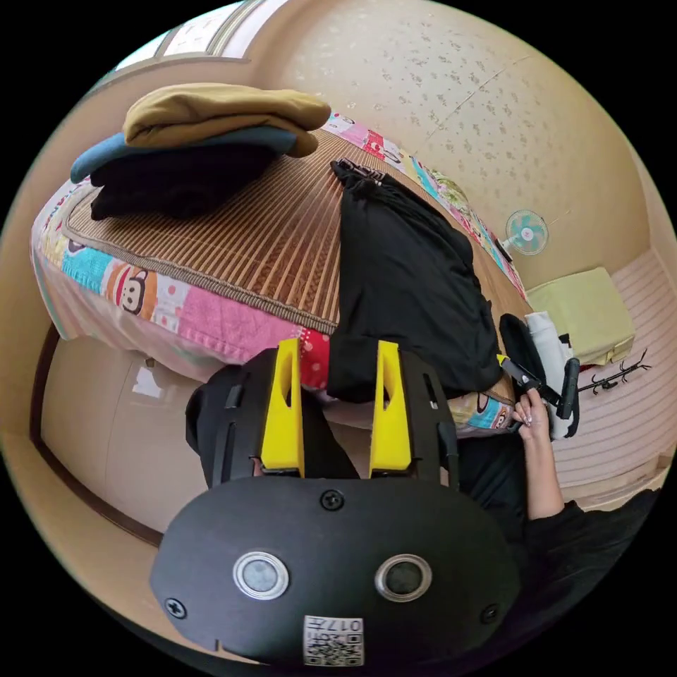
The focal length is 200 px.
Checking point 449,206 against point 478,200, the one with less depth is point 449,206.
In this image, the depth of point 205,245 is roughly 0.170 m.
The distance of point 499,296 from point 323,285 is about 0.832 m.
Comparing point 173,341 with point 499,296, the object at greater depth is point 499,296.
